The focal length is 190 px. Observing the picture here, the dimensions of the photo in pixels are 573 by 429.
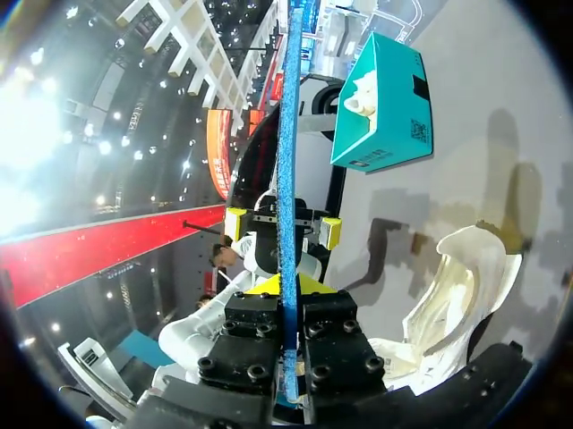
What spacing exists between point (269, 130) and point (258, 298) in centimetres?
277.2

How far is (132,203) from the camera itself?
3.993m

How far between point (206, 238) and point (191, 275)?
160.0cm

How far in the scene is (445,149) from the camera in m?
0.254

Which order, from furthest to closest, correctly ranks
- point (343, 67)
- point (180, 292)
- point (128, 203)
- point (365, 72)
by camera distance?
1. point (180, 292)
2. point (343, 67)
3. point (128, 203)
4. point (365, 72)

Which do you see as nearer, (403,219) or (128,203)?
(403,219)

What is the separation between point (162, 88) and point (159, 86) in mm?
118

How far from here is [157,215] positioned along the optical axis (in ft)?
15.669

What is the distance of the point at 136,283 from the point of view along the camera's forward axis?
4002 millimetres

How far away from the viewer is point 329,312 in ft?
0.236

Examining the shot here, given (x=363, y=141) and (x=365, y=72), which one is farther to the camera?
(x=365, y=72)

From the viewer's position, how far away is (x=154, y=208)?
187.39 inches

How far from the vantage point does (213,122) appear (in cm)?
572.2

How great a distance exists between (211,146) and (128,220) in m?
3.620

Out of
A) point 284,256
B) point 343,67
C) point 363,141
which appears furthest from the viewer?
point 343,67

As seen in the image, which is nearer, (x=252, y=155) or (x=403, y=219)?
(x=403, y=219)

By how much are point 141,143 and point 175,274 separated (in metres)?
4.717

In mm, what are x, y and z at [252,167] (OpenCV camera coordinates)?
(-562, -556, 2699)

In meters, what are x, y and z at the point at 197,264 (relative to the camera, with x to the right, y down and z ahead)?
(-3.337, 2.101, 6.008)

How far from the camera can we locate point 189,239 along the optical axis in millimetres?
5983

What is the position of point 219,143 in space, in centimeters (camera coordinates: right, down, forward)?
(-236.7, -208.5, 582.3)

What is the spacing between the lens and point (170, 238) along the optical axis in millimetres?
5389

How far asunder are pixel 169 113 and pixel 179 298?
648.3cm
